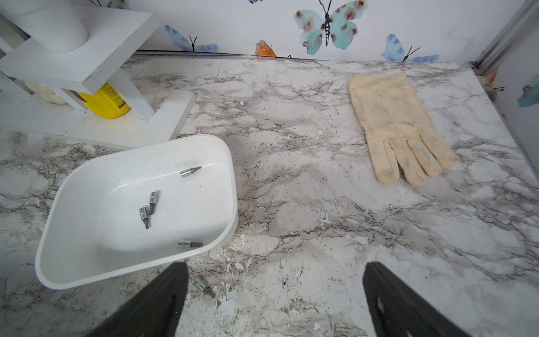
1. what's the forward distance to the cream glove seen at (394, 117) from the fingertips along the tool axis
(in cm)
approximately 29.9cm
2. The cream glove seen at (394, 117): left or right of the hand?
right
